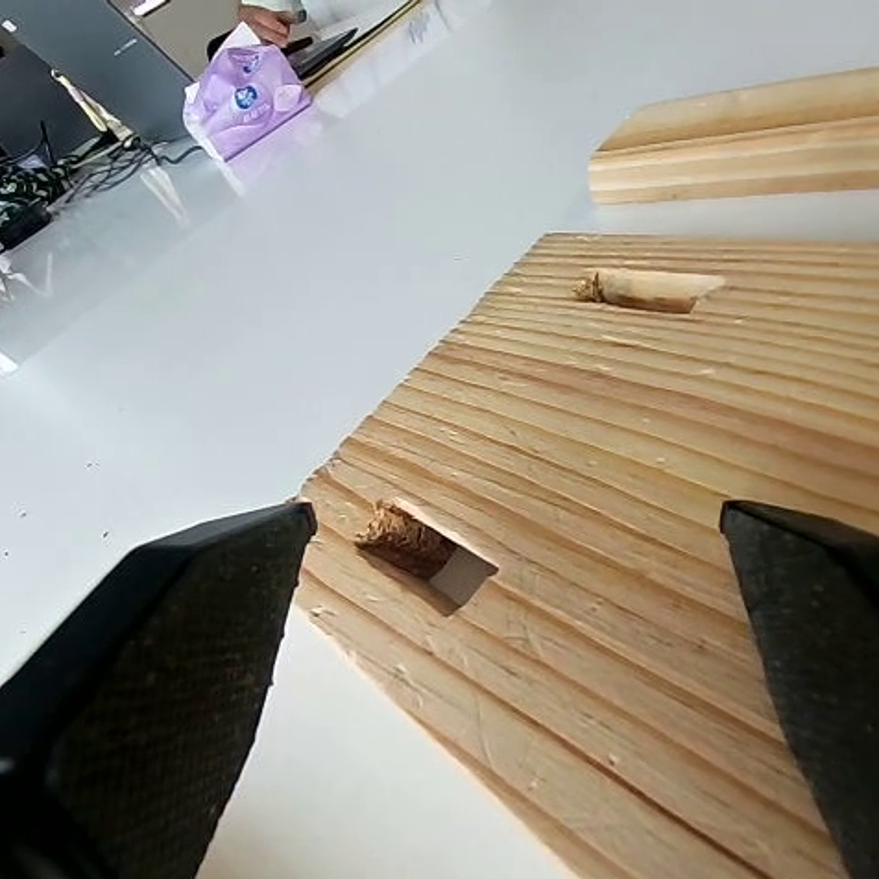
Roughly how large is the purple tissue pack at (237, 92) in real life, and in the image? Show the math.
Actual span ≈ 12.5 cm
Endpoints: (187, 129), (284, 59)
Span in pixels = √((284 - 187)² + (129 - 59)²) = 120 px
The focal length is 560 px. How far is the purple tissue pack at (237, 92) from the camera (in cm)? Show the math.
Distance from the camera = focal length × actual span / span in pixels = 560 × 12.5 / 120 = 58.3 cm
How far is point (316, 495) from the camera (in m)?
0.15
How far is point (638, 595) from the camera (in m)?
0.10
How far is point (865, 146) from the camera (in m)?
0.16
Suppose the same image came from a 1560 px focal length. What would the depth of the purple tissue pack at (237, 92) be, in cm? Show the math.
Distance from the camera = focal length × actual span / span in pixels = 1560 × 12.5 / 120 = 162.5 cm
